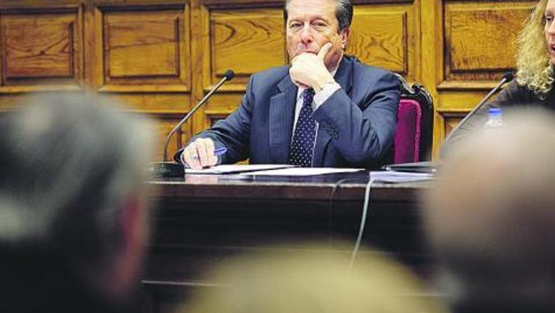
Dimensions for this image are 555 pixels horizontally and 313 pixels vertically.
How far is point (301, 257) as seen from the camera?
3.43ft

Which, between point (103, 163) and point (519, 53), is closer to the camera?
point (103, 163)

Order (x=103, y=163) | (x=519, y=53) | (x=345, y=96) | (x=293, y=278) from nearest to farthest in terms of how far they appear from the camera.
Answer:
(x=293, y=278) < (x=103, y=163) < (x=345, y=96) < (x=519, y=53)

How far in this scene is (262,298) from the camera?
911mm

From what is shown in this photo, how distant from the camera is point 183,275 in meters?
3.67

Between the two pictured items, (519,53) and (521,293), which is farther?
(519,53)

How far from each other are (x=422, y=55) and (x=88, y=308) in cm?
718

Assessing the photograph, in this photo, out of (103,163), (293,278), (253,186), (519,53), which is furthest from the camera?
(519,53)

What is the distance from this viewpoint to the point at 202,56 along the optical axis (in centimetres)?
878

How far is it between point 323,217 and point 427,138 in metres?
2.23

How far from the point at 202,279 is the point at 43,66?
566 cm

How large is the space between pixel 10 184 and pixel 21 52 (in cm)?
806

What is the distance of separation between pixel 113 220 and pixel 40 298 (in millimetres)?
79

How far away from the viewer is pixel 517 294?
100cm

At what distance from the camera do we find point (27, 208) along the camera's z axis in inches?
48.8

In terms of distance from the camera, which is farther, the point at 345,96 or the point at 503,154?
the point at 345,96

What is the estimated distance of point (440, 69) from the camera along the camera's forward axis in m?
8.31

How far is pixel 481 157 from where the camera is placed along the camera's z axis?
1.03 metres

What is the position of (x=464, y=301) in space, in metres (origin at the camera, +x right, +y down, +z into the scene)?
(0.10, 0.08, 1.01)

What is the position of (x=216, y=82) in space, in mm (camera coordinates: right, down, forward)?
(-285, -348, 8798)

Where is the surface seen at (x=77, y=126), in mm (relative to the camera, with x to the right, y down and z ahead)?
(-131, -20, 1233)

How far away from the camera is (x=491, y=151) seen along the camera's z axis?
1026mm

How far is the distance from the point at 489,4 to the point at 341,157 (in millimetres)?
2939
